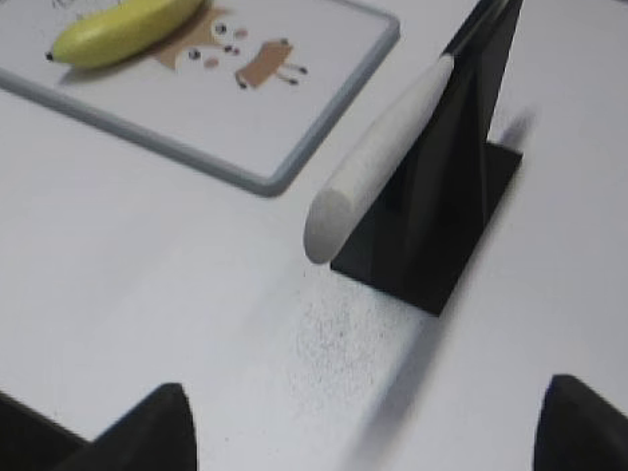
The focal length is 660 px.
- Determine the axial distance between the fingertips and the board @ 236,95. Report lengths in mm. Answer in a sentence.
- Counting only the direction the gripper points, the board @ 236,95 is ahead of the jaw tips by 417 mm.
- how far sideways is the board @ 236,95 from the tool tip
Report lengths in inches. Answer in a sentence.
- Measured left/right from the fingertips, the board @ 236,95 sits 4 in left.
